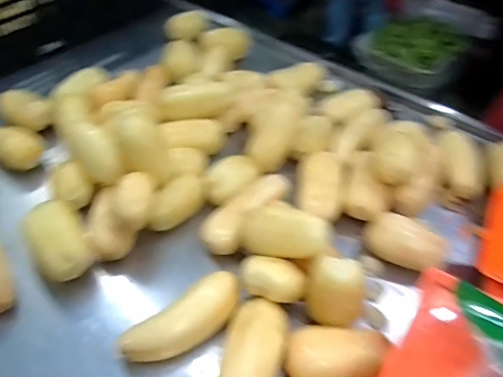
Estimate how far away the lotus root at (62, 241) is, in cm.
67.1
